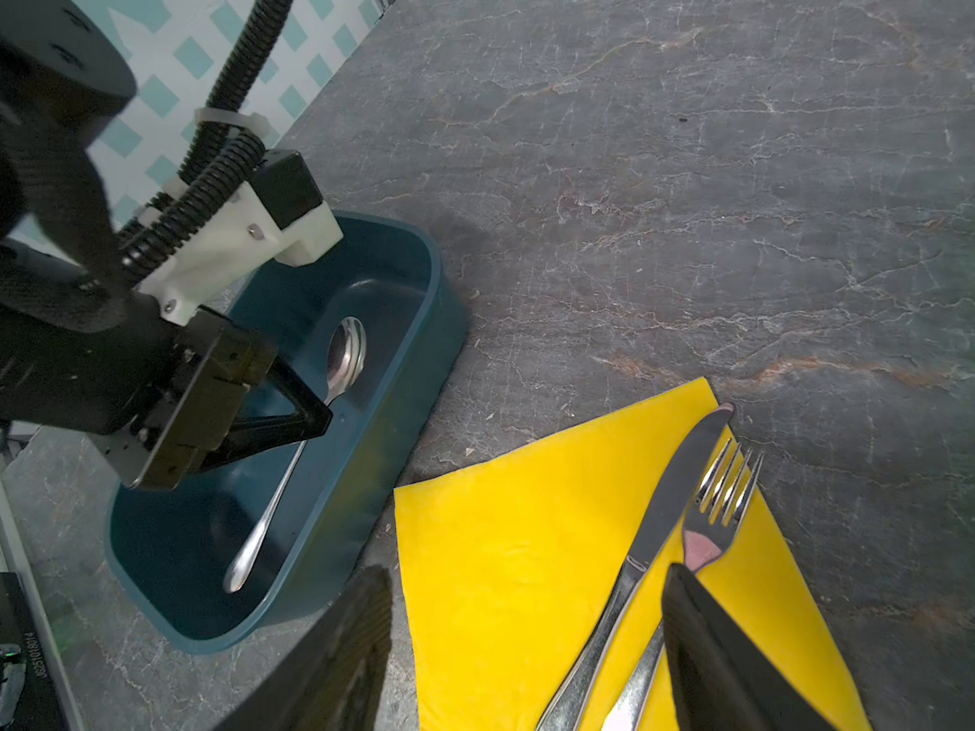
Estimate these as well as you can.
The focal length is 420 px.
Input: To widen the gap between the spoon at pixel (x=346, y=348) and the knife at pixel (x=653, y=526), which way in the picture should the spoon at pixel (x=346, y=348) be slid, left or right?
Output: left
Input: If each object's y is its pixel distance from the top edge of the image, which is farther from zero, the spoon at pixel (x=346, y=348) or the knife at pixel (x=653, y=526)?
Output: the knife
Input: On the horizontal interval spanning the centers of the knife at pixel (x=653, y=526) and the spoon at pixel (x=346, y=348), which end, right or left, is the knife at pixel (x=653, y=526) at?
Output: right
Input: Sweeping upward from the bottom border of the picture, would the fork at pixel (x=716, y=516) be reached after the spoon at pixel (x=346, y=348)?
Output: no
